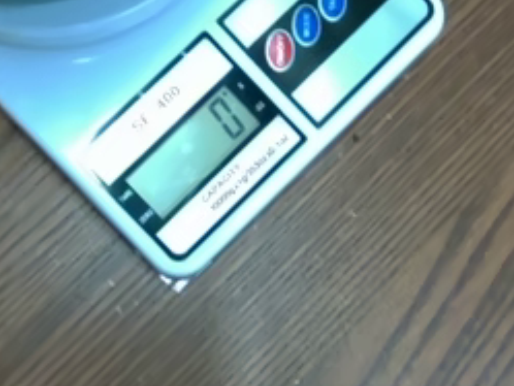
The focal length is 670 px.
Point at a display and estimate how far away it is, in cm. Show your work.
Pixel: (221, 124)
Edges: (144, 200), (242, 102)
Size in the image = sqrt((242 - 144)^2 + (200 - 102)^2) = 139 px
Physical size: about 5.2 cm
Depth = focal length * physical size / size in the image = 670 * 5.2 / 139 = 25.1 cm
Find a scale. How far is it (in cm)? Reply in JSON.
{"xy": [184, 81], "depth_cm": 24.9}
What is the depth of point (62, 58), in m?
0.247
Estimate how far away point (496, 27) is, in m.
0.274
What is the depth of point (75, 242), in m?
0.262
